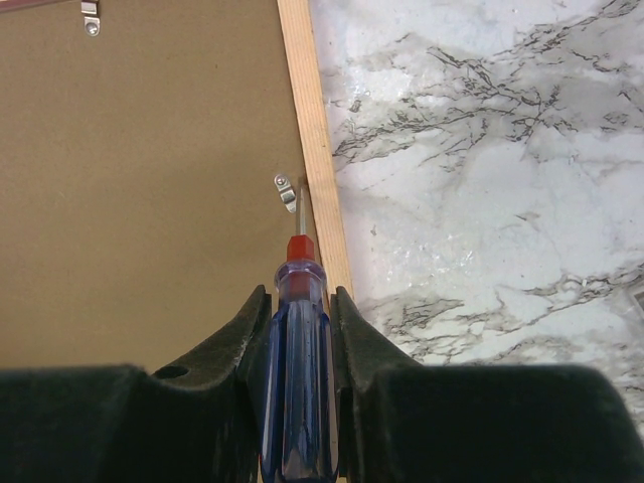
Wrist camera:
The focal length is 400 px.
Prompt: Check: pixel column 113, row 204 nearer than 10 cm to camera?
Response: no

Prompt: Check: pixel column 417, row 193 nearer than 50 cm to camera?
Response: yes

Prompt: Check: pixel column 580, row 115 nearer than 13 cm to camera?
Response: no

